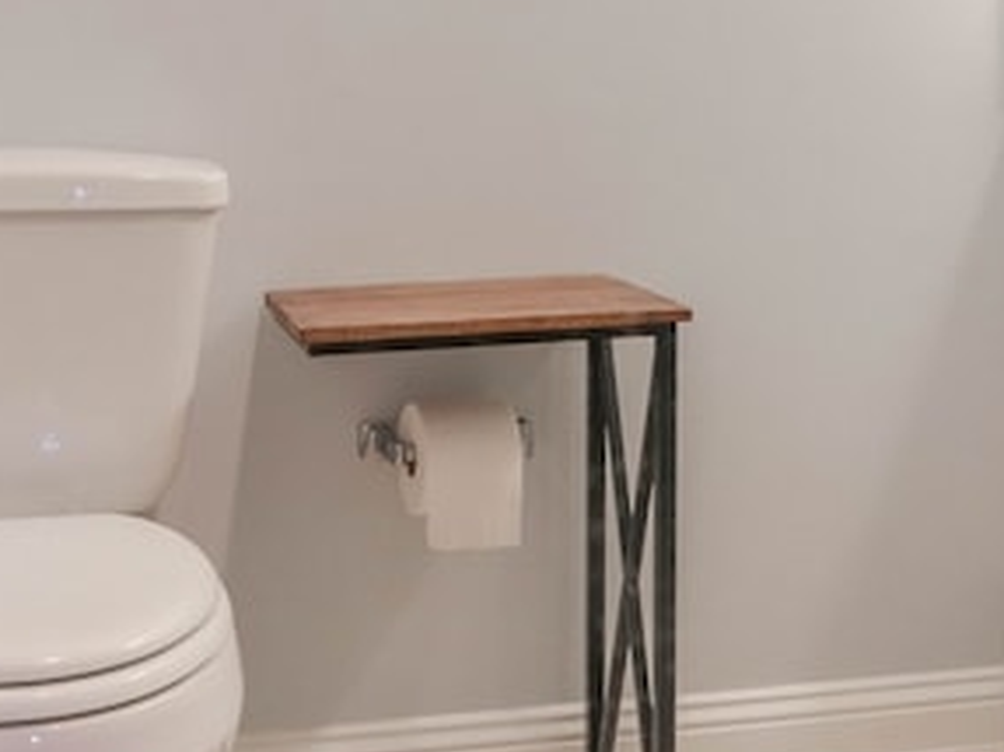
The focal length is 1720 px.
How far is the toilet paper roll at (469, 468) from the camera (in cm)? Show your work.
Endpoints: (458, 402), (458, 552)
Real span ≈ 19.2 cm
Span in the image = 552 - 402 = 150 px
Depth = focal length * real span / span in the image = 1720 * 19.2 / 150 = 220.2 cm
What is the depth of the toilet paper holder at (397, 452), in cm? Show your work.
Endpoints: (355, 445), (534, 441)
Real span ≈ 24.8 cm
Span in the image = sqrt((534 - 355)^2 + (445 - 441)^2) = 179 px
Depth = focal length * real span / span in the image = 1720 * 24.8 / 179 = 238.3 cm
